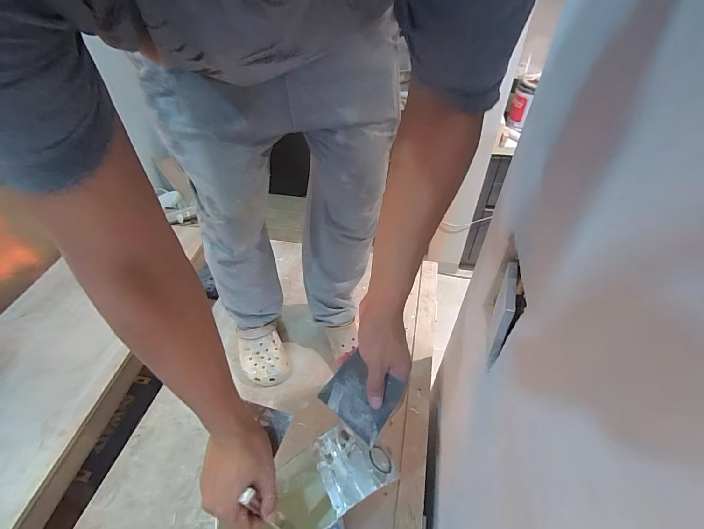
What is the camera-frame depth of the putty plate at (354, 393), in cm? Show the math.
Edges: (335, 372), (389, 417)
Actual span across the view ≈ 9.4 cm
Apparent span = sqrt((389 - 335)^2 + (417 - 372)^2) = 70 px
Focal length ≈ 330 px
Depth = focal length * actual span / apparent span = 330 * 9.4 / 70 = 44.3 cm
